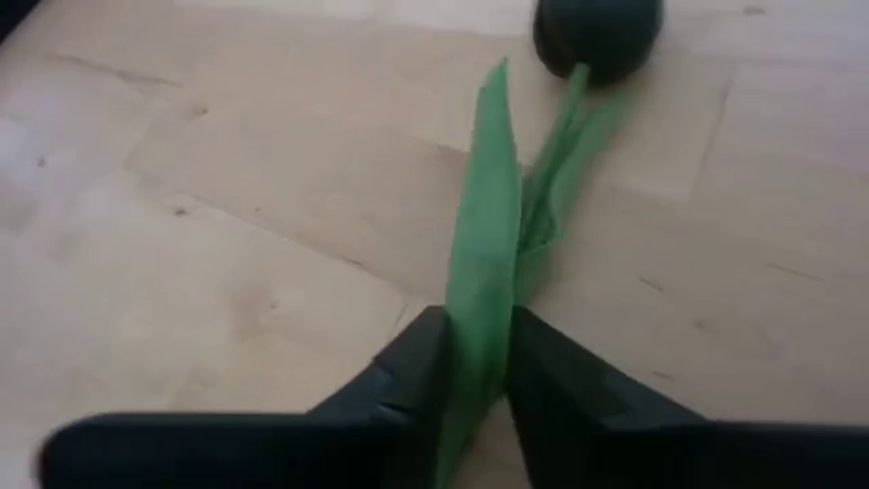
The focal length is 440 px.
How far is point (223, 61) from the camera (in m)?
0.194
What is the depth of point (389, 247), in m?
0.127
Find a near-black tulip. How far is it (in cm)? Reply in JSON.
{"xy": [596, 33], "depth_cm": 10.9}
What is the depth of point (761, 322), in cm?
9.1
